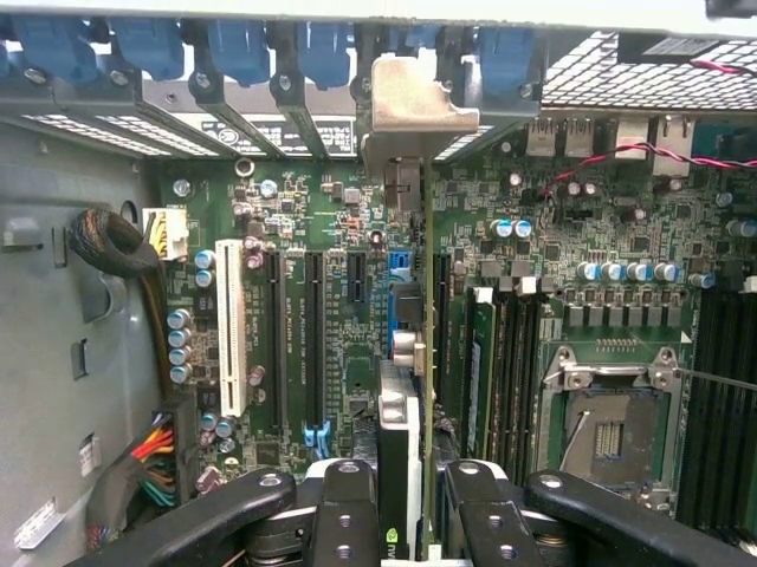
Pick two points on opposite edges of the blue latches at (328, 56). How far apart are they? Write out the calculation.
Physical size ≈ 1.1 cm
Opposite edges: (298, 56), (348, 56)
Size in pixels = 348 − 298 = 50 px
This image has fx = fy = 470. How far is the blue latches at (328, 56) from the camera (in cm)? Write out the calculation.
Distance = focal length × physical size ÷ size in pixels = 470 × 1.1 ÷ 50 = 10.3 cm
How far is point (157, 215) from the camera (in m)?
0.203
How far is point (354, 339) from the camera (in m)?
0.238
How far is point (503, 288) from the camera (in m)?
0.218
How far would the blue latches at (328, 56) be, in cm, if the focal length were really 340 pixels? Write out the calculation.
Distance = focal length × physical size ÷ size in pixels = 340 × 1.1 ÷ 50 = 7.5 cm
